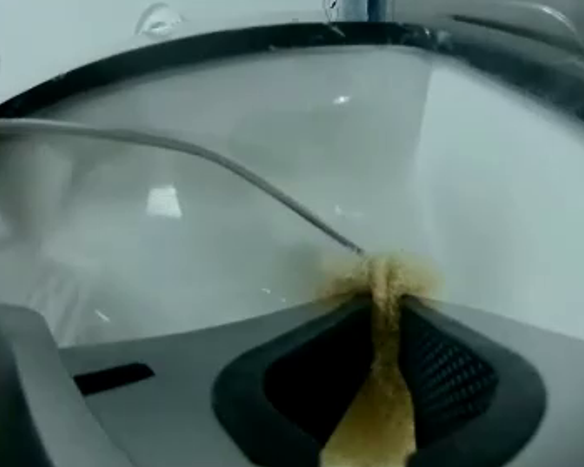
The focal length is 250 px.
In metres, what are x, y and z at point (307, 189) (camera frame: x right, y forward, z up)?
(0.009, 0.149, 0.026)

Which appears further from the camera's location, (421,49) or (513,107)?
(421,49)

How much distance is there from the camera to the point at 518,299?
0.083 meters

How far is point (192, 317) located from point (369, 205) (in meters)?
0.120

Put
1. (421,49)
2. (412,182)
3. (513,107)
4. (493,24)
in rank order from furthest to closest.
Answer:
(493,24) → (412,182) → (421,49) → (513,107)

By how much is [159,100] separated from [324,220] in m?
0.114

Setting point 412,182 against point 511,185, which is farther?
point 412,182

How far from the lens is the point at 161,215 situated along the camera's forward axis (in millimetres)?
147

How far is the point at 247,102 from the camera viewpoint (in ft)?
0.428

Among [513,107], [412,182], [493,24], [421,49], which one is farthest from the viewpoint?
[493,24]

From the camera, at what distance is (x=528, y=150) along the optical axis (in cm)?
6.7

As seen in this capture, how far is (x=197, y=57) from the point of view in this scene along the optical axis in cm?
11.5

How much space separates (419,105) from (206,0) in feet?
5.669

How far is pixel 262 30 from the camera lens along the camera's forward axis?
0.357 feet

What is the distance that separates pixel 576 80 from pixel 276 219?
0.496 ft

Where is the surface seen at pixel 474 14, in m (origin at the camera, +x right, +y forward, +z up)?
(0.235, 0.204, 0.307)

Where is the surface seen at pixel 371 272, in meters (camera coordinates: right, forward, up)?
(0.036, 0.116, -0.019)

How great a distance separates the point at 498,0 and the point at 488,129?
0.301 metres

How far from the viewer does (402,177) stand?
5.76 inches

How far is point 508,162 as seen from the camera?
7.9cm

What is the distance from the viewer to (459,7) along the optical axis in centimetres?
22.1

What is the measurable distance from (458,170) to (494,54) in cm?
6.4

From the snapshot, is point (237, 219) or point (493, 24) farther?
point (493, 24)
